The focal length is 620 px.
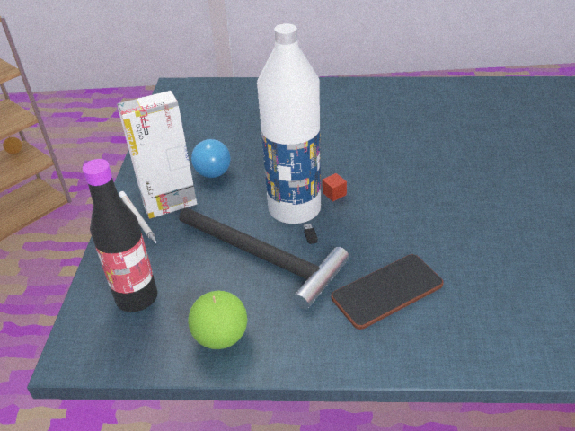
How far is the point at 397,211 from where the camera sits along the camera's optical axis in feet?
3.294

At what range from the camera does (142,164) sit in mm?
950

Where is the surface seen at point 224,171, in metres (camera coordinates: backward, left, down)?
(-1.075, 0.109, -0.076)

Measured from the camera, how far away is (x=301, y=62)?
0.837 m

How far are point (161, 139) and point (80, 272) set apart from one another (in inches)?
9.13

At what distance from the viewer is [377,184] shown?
1.059m

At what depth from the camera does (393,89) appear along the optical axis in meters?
1.297

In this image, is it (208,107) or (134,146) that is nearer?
(134,146)

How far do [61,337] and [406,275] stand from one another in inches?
19.06

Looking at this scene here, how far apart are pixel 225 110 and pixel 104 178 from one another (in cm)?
55.3

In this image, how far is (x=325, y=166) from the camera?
3.622 feet

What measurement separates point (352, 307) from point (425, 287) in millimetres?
111

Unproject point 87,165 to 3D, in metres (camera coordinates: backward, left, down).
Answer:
(-0.743, 0.237, -0.059)

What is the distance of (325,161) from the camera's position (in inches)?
43.94

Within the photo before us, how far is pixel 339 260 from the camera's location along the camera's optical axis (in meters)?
0.895

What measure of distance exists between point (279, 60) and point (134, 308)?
0.395 m

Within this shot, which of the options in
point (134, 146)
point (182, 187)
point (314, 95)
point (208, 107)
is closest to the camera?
point (314, 95)

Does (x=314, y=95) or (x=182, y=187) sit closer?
(x=314, y=95)

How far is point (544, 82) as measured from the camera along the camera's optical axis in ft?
4.247

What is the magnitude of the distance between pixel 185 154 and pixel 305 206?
0.671 feet

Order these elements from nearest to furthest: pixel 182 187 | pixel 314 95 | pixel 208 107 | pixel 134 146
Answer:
pixel 314 95, pixel 134 146, pixel 182 187, pixel 208 107

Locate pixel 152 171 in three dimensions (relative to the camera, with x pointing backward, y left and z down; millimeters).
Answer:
(-965, 209, -68)
